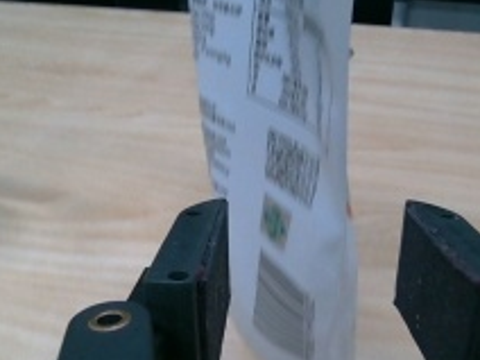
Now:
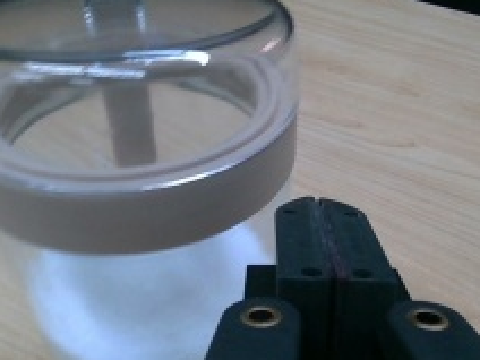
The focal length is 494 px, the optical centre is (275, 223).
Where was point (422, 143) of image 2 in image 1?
[149, 111]
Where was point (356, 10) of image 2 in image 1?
[126, 27]
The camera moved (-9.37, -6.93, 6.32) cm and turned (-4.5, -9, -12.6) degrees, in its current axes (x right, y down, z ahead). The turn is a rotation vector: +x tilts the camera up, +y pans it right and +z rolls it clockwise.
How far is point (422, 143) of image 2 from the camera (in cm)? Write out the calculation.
In image 1: (149, 111)
Lens distortion: small
With the camera's turn undone = (149, 111) rotated by (4.5, 9, 12.6) degrees = (258, 56)
Disparity in x = 258 - 422 = -164 px
Pixels from centre = 258 - 275 = -17 px
Depth = (focal length · move right - pixels from centre · move ahead) / disparity = (494 · (-9.37) - (-17) · 6.32) / (-164) = (-4628.78 - (-107.44)) / (-164) = -4521.34 / (-164) = 27.6 cm
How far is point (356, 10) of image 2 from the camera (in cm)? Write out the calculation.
In image 1: (126, 27)
Lens distortion: small
With the camera's turn undone = (126, 27) rotated by (4.5, 9, 12.6) degrees = (253, -33)
Disparity in x = 253 - 356 = -103 px
Pixels from centre = 253 - 275 = -22 px
Depth = (focal length · move right - pixels from centre · move ahead) / disparity = (494 · (-9.37) - (-22) · 6.32) / (-103) = (-4628.78 - (-139.04)) / (-103) = -4489.74 / (-103) = 43.6 cm
